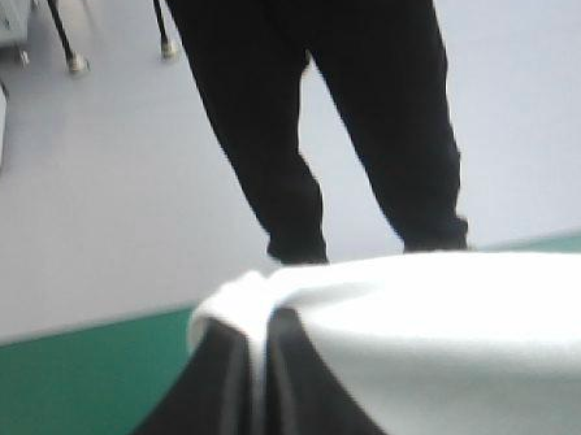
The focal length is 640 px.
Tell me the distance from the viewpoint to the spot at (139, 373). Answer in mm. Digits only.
434

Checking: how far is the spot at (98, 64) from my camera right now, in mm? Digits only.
2576

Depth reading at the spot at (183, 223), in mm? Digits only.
1808

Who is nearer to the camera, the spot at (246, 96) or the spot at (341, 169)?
spot at (246, 96)

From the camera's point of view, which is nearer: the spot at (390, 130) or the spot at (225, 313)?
spot at (225, 313)

